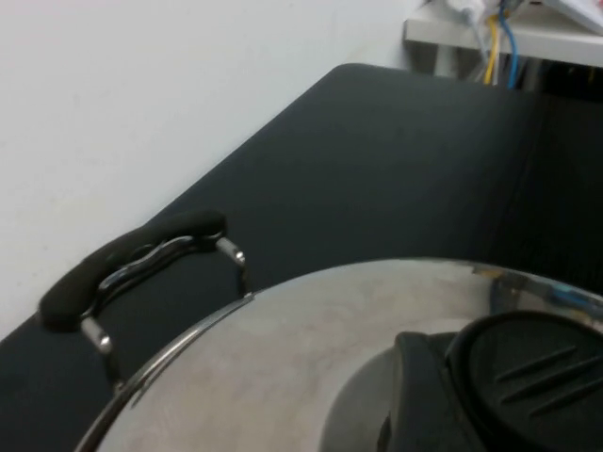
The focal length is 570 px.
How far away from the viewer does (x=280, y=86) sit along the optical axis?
0.599m

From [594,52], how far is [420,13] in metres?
0.232

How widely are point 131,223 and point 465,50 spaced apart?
0.555m

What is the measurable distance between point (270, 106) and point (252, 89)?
0.040 metres

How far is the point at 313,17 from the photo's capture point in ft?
2.004

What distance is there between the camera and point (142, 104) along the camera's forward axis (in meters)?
0.453

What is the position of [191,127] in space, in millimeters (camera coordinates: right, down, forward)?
(-95, -95, 508)

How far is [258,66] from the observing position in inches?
22.00

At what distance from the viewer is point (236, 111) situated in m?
0.553

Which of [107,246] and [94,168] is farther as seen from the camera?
[94,168]

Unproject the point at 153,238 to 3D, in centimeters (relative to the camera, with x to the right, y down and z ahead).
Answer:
(-6.1, 0.2, 24.2)

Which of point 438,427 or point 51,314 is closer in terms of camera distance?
point 438,427

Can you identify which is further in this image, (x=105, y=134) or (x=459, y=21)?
(x=459, y=21)

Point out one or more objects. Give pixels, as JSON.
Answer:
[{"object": "lid", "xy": [301, 349]}]

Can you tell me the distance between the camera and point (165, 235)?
9.61 inches

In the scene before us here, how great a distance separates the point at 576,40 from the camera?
718 mm

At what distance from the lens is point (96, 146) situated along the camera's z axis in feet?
1.409

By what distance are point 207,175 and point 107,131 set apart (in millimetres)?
128
